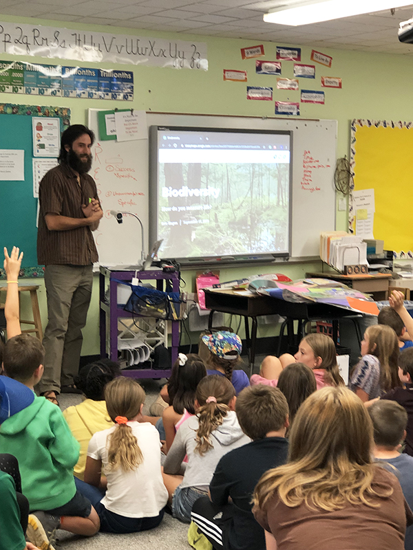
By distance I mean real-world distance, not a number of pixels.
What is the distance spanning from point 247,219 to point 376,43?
1982mm

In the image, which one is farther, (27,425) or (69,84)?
(69,84)

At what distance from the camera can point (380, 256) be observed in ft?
20.3

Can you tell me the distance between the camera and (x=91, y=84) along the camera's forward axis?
5.06m

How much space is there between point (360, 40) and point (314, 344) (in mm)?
3531

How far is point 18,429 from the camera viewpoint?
215 centimetres

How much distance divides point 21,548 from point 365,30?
5.05 m

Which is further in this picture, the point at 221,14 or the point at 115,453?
the point at 221,14

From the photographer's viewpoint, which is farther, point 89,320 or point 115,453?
point 89,320

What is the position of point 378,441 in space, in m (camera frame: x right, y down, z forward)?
(0.54, 0.53, 2.11)

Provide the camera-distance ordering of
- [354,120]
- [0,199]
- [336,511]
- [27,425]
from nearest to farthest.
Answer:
[336,511]
[27,425]
[0,199]
[354,120]

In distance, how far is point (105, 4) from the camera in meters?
4.54

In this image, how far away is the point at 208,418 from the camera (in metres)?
2.49

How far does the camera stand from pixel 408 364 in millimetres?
2820

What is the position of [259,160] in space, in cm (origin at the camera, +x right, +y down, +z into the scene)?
(46, -100, 584)

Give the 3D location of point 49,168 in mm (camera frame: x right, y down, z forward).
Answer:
(-1150, -781, 4926)

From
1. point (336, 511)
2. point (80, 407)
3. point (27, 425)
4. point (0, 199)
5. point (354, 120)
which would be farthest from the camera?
point (354, 120)

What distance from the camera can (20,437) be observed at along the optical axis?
2.18 meters

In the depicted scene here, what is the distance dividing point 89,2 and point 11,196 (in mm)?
1441

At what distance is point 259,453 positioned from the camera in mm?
1990

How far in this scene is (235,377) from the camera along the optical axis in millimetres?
3389

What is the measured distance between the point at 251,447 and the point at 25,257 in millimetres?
3321

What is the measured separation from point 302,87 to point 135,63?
1.63m
